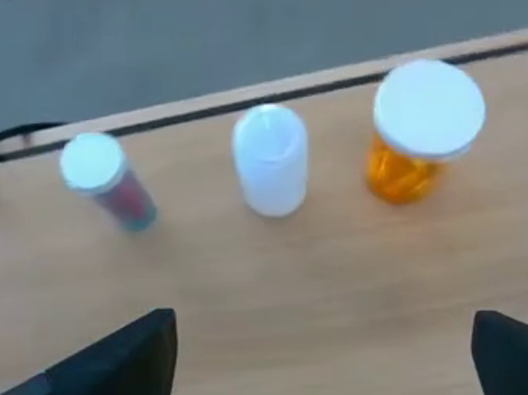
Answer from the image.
For the pink-filled vial, the width is 2 centimeters.
Side to side, the width of the white bottle at column 271, row 135 is about 3 centimeters.
Along the camera's viewing axis, the pink-filled vial is 21 centimeters out.
Measured from the camera, the orange medicine bottle at column 427, row 100 is 21 centimeters away.
